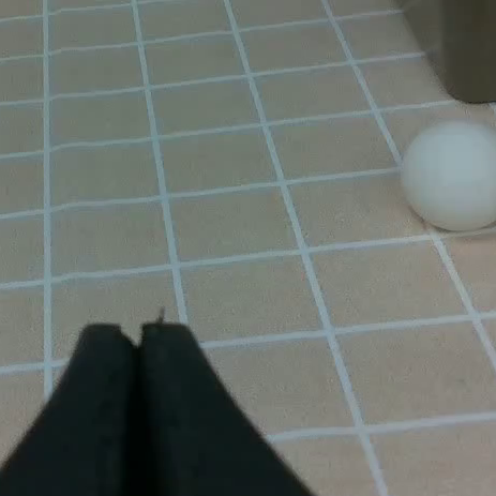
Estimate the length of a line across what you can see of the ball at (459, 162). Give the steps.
Real span ≈ 3.9 cm
Endpoints: (459, 121), (459, 230)
Span in pixels = 230 − 121 = 109 px
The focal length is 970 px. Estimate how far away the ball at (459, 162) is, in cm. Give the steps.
Distance from the camera = focal length × real span / span in pixels = 970 × 3.9 / 109 = 34.7 cm
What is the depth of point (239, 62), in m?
0.455
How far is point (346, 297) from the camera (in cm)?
33.4
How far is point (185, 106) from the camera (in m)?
0.432
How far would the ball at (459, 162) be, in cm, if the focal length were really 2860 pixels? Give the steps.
Distance from the camera = focal length × real span / span in pixels = 2860 × 3.9 / 109 = 102.3 cm
